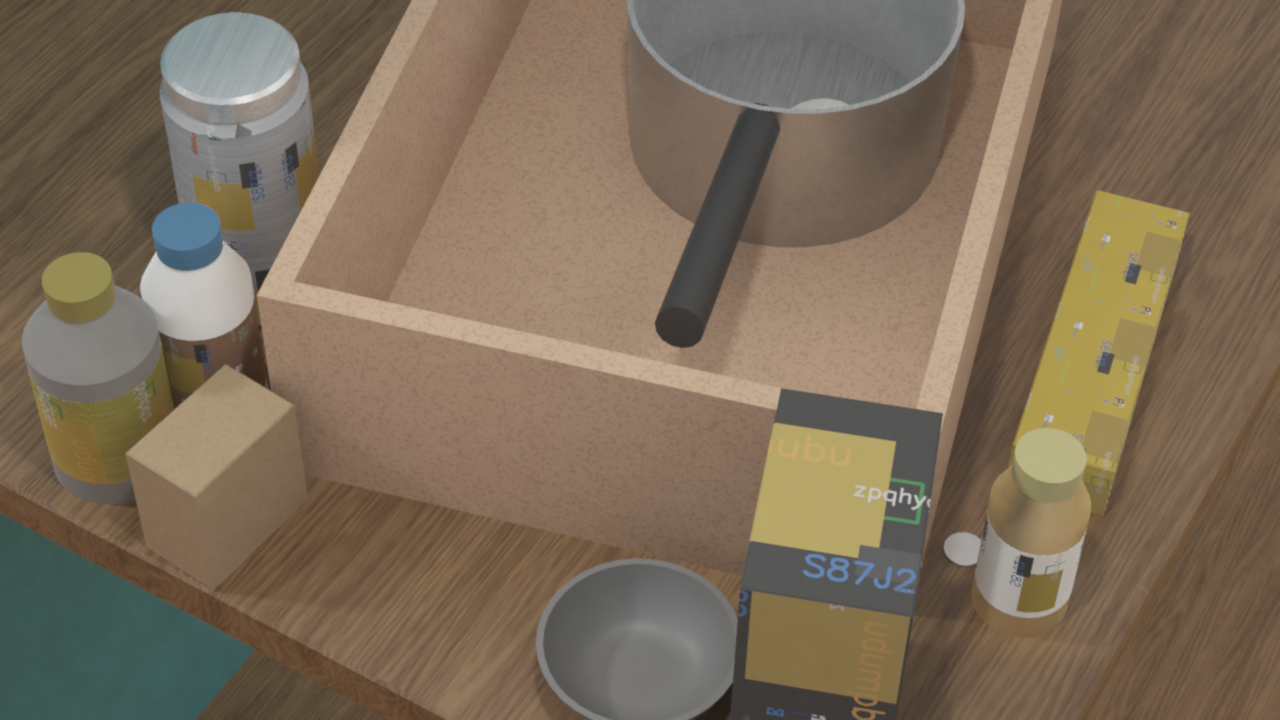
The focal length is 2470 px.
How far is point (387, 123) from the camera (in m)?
1.162
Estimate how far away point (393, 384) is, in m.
1.089
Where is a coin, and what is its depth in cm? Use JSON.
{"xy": [962, 549], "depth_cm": 113.1}
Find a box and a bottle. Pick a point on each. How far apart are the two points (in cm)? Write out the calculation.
Box: pixel (1105, 332), depth ≈ 117.8 cm
Bottle: pixel (201, 301), depth ≈ 110.5 cm
Gap across the image ≈ 41.9 cm
Depth gap = 117.8 − 110.5 = 7.3 cm
Straight-line distance = √(gap across the image² + depth gap²) = √(41.9² + 7.3²) = 42.5 cm
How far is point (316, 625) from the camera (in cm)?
110.0
